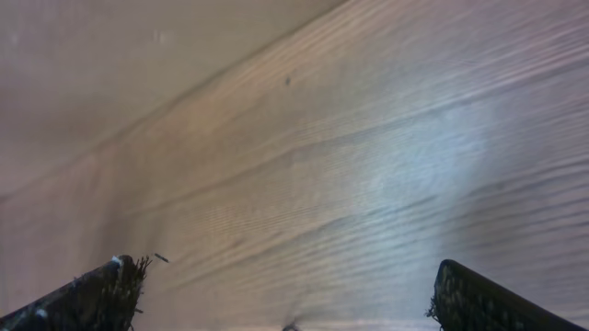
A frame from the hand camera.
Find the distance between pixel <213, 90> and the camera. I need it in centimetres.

The depth is 47.6 centimetres.

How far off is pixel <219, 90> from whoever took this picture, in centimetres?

It's about 47.0 centimetres away.

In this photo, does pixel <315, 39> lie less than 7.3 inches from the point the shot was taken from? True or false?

false

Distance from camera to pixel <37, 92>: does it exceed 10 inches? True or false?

true

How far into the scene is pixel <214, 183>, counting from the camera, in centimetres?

Pixel <214, 183> sits about 46.5 centimetres away.

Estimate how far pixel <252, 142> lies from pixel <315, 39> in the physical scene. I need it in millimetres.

approx 164 millimetres

